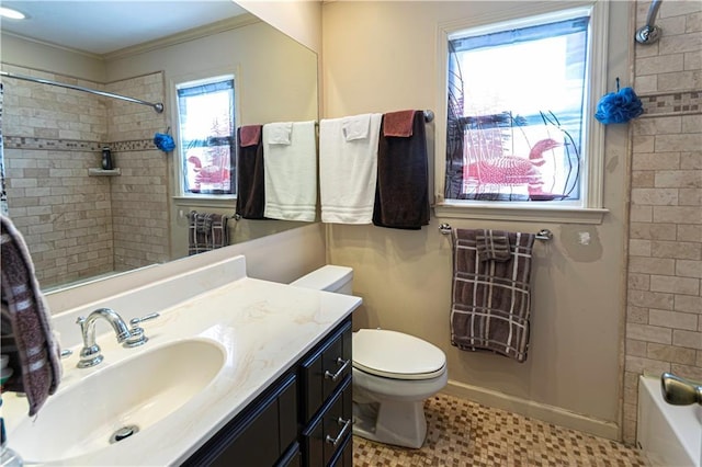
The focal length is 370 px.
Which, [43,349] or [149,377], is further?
[149,377]

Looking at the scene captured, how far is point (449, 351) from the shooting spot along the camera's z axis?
207cm

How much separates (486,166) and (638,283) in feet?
2.81

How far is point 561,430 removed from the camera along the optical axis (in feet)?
5.98

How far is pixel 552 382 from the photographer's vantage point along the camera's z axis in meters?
1.85

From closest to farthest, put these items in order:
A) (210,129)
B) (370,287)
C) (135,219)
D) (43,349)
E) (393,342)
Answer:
(43,349), (135,219), (210,129), (393,342), (370,287)

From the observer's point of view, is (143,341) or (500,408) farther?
(500,408)

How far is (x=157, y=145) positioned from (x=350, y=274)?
46.1 inches

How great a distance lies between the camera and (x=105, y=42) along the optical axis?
3.55 ft

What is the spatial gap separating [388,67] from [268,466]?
74.0 inches

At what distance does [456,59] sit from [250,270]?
1.49 m

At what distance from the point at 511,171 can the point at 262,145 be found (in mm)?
1257

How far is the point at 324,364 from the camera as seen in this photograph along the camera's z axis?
1100mm

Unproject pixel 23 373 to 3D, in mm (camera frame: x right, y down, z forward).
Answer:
(-420, 179, 469)

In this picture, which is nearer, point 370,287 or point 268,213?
point 268,213

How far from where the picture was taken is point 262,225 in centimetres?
181

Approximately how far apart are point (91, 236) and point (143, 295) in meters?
0.23

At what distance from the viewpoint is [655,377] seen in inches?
64.6

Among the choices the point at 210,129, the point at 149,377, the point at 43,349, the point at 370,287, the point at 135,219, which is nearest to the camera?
the point at 43,349

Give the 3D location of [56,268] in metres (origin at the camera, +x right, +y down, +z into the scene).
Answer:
(-0.80, 0.09, 1.00)

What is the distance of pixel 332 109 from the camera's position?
7.13 feet

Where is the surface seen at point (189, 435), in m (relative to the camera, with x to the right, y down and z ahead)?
(-0.29, 0.36, 0.65)

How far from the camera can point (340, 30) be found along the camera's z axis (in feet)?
6.89
